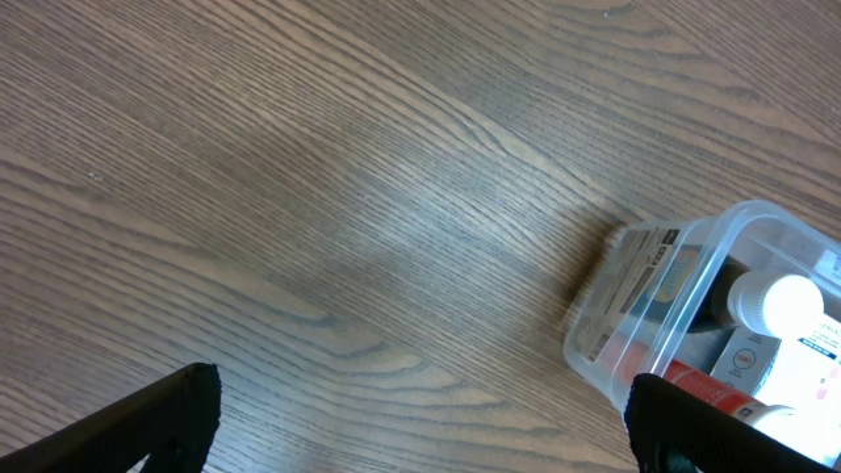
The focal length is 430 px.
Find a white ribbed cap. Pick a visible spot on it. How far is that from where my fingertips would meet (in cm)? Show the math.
Where the fingertips would meet: at (417, 389), depth: about 9.5 cm
White ribbed cap: at (775, 301), depth: about 18.6 cm
Forward = object depth - fingertip depth = 18.6 - 9.5 = 9.1 cm
Right of the fingertips: about 15.7 cm
Down from the fingertips: about -0.6 cm
Distance = sqrt(forward^2 + right^2 + down^2) = sqrt(9.1^2 + 15.7^2 + (-0.6)^2) = 18.2 cm
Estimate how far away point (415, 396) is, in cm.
28.4
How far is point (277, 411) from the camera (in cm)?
27.2
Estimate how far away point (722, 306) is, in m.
0.210
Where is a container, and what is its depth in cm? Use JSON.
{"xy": [635, 309], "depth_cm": 23.0}
